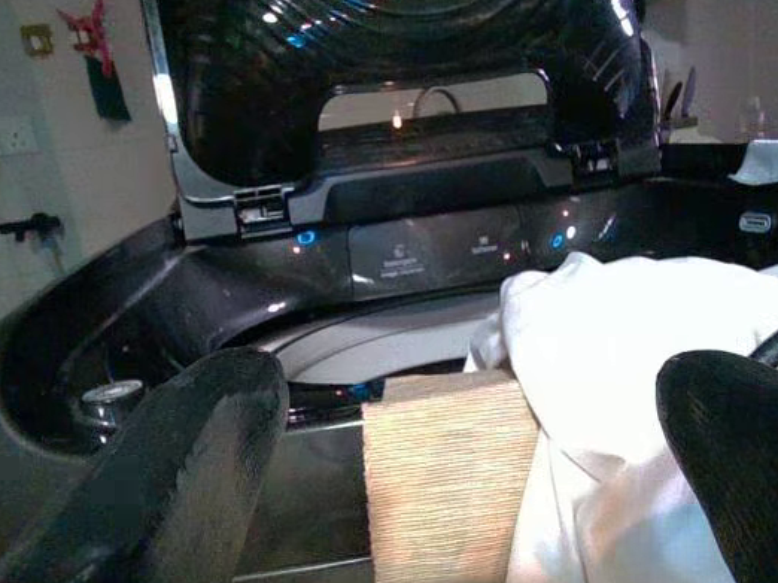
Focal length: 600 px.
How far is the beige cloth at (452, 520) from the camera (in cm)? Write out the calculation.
Actual span ≈ 5.0 cm
Edge pixels: (370, 522), (514, 519)
Span in pixels = √((514 − 370)² + (522 − 519)²) = 144 px
Distance from the camera = focal length × actual span / span in pixels = 600 × 5.0 / 144 = 20.8 cm
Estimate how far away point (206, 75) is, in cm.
49.4
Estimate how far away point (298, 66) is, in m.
0.495
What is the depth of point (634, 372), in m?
0.197
